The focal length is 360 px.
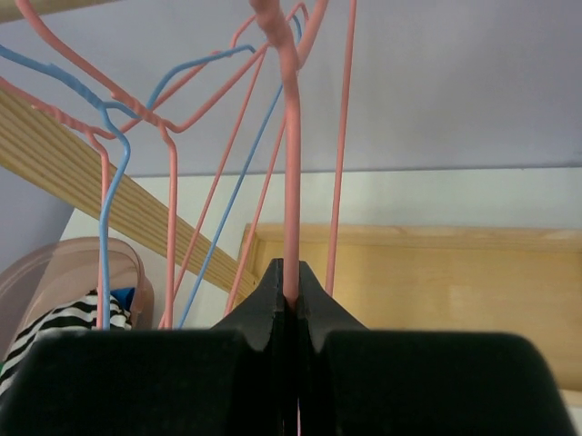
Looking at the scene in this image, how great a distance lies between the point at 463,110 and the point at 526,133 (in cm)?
12.0

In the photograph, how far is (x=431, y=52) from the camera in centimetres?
46.1

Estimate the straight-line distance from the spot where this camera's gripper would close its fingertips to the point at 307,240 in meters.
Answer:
0.51

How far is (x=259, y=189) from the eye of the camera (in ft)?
2.49

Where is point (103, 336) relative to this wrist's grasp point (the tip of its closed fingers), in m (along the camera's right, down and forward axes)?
(-0.017, -0.008, -0.115)

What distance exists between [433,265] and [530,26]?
35.4cm

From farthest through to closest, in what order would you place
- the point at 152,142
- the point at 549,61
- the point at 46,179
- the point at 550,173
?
the point at 152,142, the point at 550,173, the point at 549,61, the point at 46,179

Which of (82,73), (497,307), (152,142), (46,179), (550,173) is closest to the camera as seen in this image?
(46,179)

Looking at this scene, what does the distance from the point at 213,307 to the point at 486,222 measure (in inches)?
19.99

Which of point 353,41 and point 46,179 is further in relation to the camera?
point 353,41

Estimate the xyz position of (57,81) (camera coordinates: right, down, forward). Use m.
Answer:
(-0.410, -0.244, 0.609)

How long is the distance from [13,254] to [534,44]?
102.5 centimetres

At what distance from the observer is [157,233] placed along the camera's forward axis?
0.37 metres

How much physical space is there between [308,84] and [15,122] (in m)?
0.40

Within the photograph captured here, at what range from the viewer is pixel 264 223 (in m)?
0.66

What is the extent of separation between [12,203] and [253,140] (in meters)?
0.56

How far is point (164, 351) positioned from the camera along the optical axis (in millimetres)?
33

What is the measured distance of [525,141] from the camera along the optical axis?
58.3 centimetres

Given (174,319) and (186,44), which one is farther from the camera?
(174,319)

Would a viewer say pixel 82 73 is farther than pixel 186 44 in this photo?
Yes

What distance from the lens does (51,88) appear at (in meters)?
0.63

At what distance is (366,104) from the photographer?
56.0cm

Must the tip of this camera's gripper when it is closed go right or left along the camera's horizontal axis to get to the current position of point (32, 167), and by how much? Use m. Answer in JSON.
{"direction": "left", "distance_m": 0.178}

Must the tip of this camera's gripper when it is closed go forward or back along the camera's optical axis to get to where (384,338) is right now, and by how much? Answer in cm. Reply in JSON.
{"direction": "back", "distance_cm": 11.6}

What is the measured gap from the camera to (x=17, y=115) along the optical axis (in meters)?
0.23

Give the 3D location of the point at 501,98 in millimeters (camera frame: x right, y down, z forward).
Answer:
(300, -179, 511)

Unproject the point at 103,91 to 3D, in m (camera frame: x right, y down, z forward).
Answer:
(-0.331, -0.226, 0.610)
